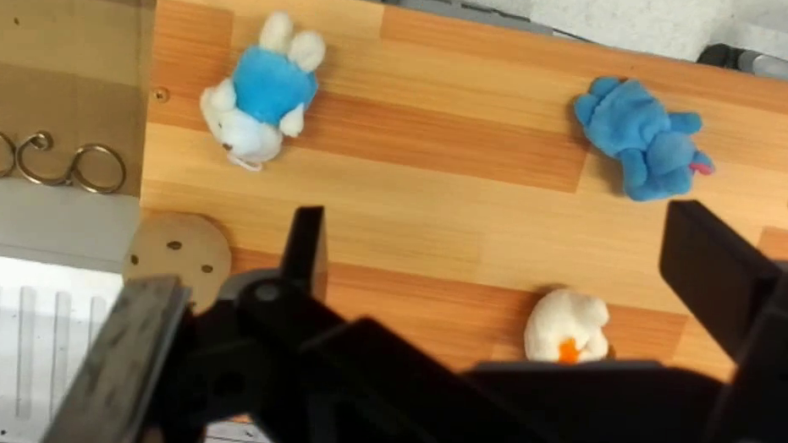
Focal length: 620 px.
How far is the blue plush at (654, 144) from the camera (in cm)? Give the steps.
Actual size ≈ 6.8 cm
Edges: (608, 77), (687, 192)
Apparent size = √((687 - 608)² + (192 - 77)²) = 140 px
Distance from the camera = focal length × actual size / apparent size = 620 × 6.8 / 140 = 30.1 cm
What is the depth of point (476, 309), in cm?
34.8
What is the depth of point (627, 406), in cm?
8.8
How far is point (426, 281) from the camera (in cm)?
34.1
